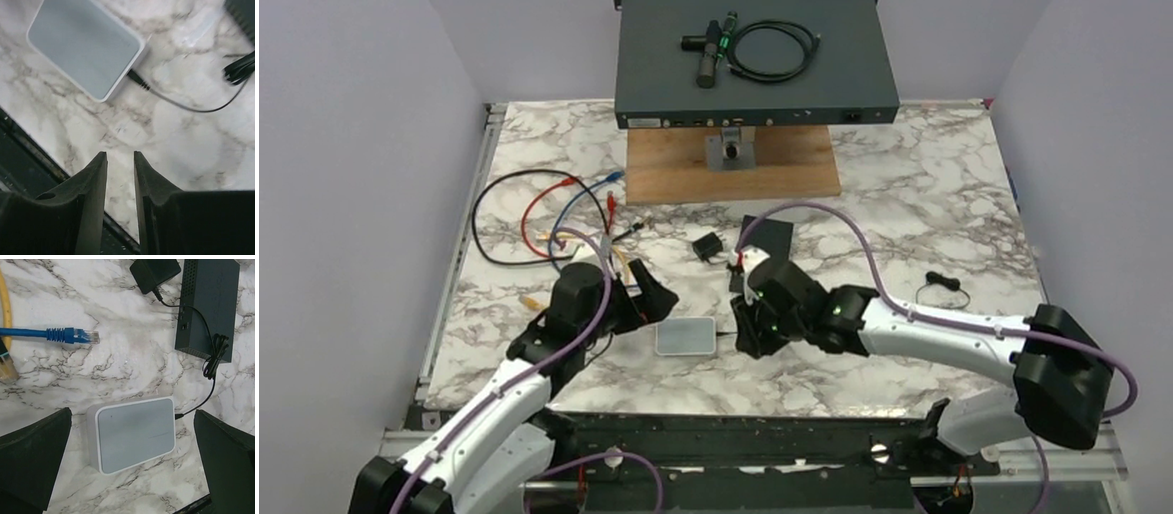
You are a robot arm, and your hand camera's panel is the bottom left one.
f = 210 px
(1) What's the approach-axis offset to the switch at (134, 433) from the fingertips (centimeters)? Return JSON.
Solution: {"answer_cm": 2}
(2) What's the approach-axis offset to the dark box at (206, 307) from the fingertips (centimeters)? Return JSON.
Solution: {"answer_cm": 18}
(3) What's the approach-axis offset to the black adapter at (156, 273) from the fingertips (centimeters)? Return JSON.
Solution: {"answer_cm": 16}
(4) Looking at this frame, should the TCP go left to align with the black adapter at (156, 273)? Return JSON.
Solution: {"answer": false}
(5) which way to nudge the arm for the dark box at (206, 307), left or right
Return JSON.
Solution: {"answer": "right"}
